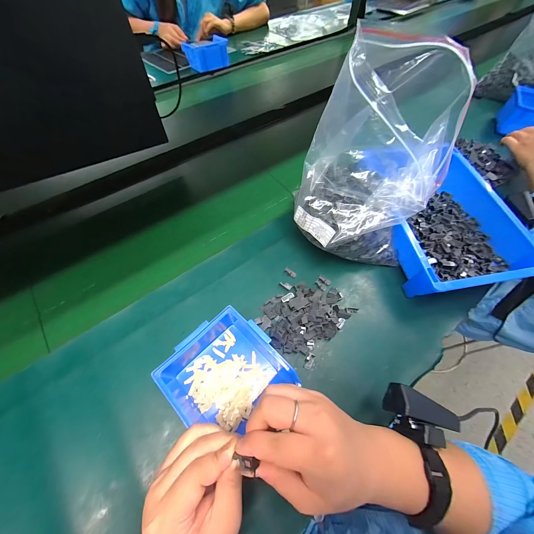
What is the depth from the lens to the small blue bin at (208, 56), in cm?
78.3
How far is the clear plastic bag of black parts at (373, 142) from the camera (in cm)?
32.6
